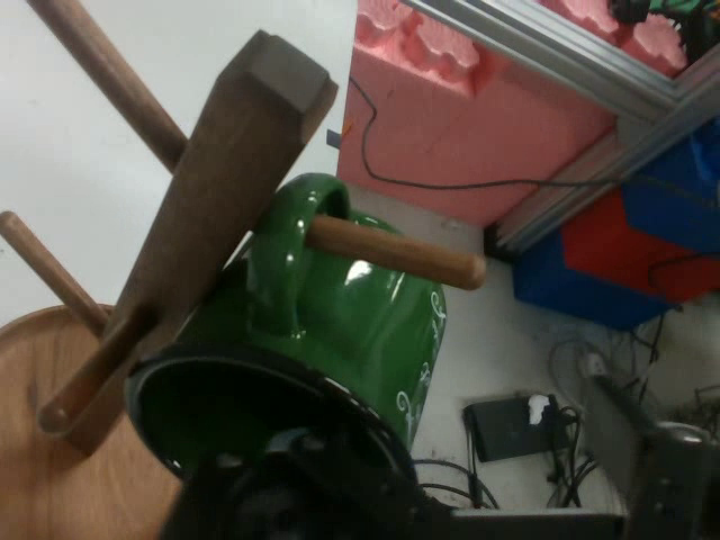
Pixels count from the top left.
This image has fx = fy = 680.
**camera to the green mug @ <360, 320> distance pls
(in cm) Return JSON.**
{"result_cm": 20}

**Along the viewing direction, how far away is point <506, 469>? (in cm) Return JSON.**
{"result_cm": 129}

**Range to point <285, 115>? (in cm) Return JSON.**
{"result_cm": 15}

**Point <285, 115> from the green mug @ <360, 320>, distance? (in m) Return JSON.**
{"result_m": 0.07}

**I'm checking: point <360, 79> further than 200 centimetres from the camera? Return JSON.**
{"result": false}

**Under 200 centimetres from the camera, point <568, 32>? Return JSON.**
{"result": true}

